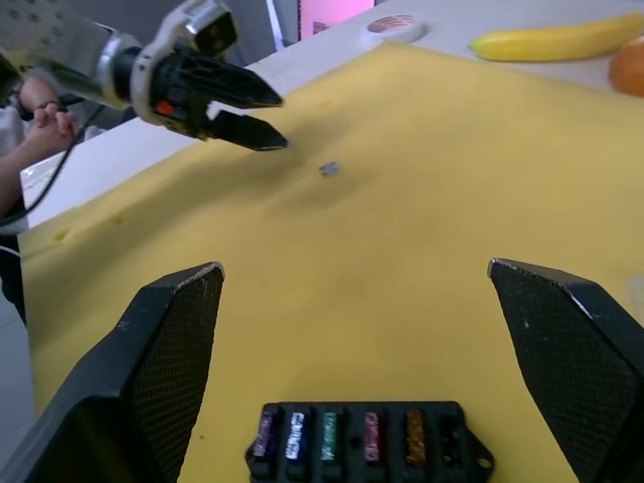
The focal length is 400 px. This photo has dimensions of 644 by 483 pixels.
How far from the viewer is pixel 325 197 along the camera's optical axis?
0.33 m

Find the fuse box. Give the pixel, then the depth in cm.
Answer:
(368, 443), 16.1 cm

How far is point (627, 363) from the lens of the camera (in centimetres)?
5.9

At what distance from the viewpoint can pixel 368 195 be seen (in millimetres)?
317

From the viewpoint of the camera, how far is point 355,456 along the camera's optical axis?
16.1 centimetres

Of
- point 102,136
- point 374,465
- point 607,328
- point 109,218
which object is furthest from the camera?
point 102,136

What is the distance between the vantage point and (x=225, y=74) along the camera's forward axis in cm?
29.3

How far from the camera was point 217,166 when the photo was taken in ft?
1.31

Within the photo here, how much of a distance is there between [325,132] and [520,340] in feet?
1.12

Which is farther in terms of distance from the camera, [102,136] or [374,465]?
[102,136]

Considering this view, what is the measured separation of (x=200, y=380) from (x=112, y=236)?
1.045 ft

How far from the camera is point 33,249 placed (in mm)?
371

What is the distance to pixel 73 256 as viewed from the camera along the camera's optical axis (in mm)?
348

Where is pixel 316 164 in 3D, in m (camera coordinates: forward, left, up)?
(0.364, 0.004, 0.066)

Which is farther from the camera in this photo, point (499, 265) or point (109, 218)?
point (109, 218)

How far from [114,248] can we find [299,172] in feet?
0.57

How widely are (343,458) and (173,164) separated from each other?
352 mm

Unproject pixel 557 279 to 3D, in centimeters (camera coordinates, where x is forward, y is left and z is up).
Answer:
(7.8, -4.7, -0.8)
